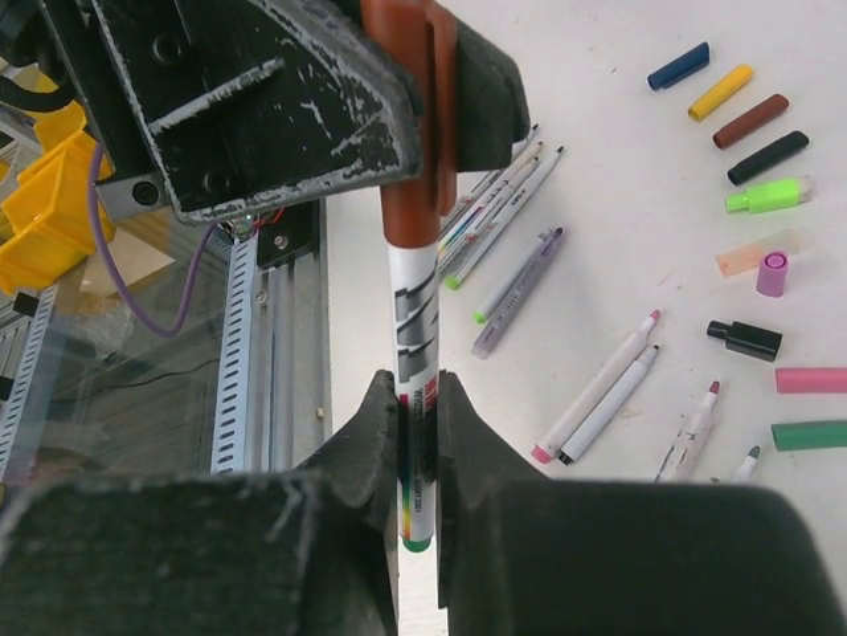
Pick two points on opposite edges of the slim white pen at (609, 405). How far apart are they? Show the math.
Actual size ~ 8.5 cm
Opposite edges: (562, 462), (658, 347)
Size in pixels = sqrt((658 - 562)**2 + (462 - 347)**2) = 150 px
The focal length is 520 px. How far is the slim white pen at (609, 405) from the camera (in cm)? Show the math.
Distance from the camera = focal length * actual size / size in pixels = 520 * 8.5 / 150 = 29.5 cm
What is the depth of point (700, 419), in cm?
26.1
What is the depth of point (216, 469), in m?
0.425
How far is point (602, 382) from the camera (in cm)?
29.4
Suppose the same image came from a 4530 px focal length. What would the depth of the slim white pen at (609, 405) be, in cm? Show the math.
Distance from the camera = focal length * actual size / size in pixels = 4530 * 8.5 / 150 = 256.7 cm
